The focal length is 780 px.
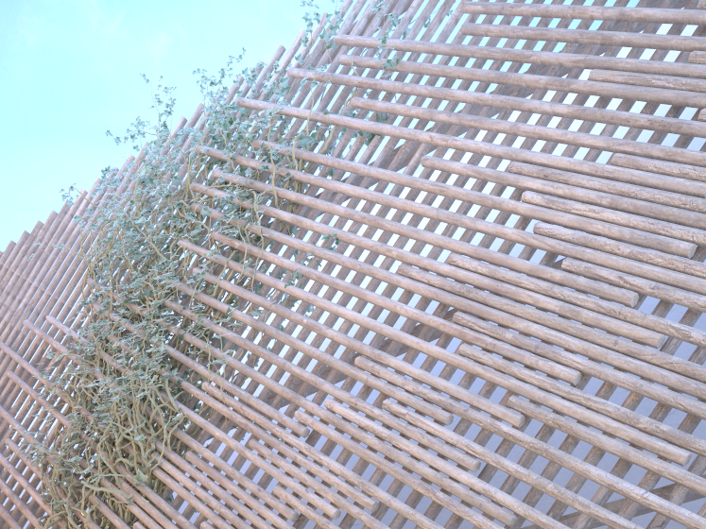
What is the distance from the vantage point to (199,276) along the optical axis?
124 inches

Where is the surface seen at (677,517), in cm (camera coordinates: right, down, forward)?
(73, 53, 168)

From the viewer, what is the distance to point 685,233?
214 centimetres

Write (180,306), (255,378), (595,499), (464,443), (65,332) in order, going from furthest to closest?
(65,332) > (180,306) > (255,378) > (464,443) > (595,499)

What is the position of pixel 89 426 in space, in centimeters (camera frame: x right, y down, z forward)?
(-102, 58, 301)

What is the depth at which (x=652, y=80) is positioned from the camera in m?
2.51

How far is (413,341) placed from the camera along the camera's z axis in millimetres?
2418

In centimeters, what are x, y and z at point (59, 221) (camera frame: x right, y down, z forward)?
(-149, -20, 431)

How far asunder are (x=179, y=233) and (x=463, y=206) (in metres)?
1.33

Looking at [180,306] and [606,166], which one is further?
[180,306]

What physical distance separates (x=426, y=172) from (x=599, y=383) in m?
1.21

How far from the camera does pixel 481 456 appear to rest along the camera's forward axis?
80.7 inches

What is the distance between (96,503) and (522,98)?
76.7 inches

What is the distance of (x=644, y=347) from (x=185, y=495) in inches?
59.2

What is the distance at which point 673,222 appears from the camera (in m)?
2.20

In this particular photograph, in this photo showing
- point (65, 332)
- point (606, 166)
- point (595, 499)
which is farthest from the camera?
point (65, 332)

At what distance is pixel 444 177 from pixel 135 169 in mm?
1838

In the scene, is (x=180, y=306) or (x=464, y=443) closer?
(x=464, y=443)

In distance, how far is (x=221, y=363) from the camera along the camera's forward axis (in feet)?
8.82

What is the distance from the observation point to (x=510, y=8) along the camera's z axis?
3037 mm

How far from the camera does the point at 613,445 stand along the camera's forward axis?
1870 millimetres

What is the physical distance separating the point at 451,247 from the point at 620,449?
35.9 inches

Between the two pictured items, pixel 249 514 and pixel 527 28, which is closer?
pixel 249 514
